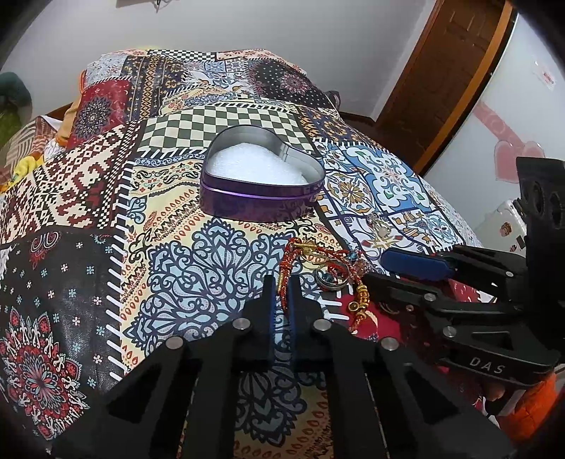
* **depth reading for pixel x=388, y=316 (meters):** 0.116
* **pixel x=343, y=160 distance from lens (meters):** 0.266
* **pixel x=345, y=211 depth from viewpoint (meters):** 0.195
* **farther item, pixel x=328, y=267 vs pixel x=352, y=347:** pixel x=328, y=267
* **camera depth of pixel x=112, y=185 (meters):** 0.149
* **point-to-point distance pixel x=112, y=185–pixel x=388, y=316 (meters):** 0.242
* **pixel x=280, y=271 depth value (meters):** 0.133
